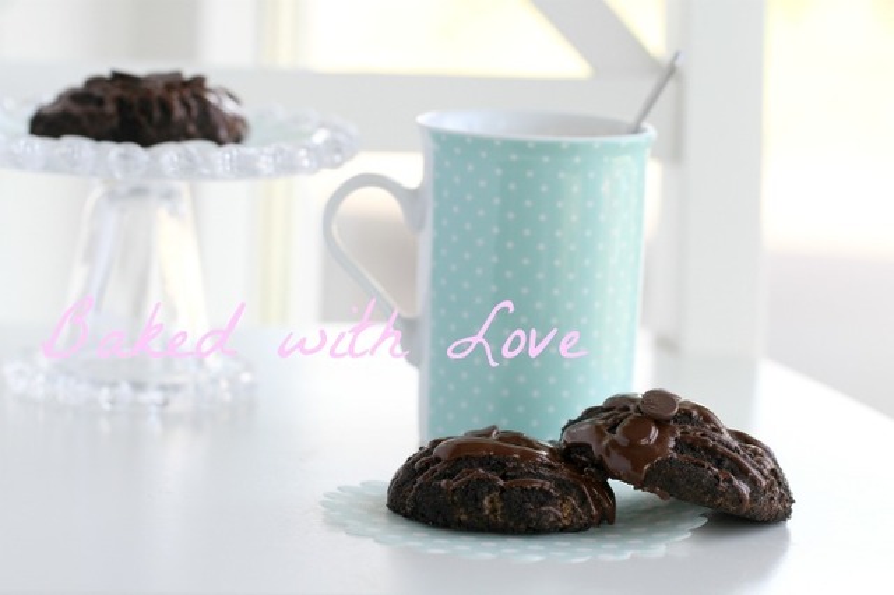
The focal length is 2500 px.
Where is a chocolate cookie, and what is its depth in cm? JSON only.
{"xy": [679, 454], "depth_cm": 74.3}
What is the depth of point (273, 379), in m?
1.002
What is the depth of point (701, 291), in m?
1.118
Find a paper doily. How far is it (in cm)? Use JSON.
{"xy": [597, 544], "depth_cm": 74.8}
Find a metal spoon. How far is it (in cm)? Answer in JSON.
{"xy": [657, 91], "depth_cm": 89.5}
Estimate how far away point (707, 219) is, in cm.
111.4
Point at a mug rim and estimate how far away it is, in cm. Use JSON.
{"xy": [531, 118], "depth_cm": 91.1}
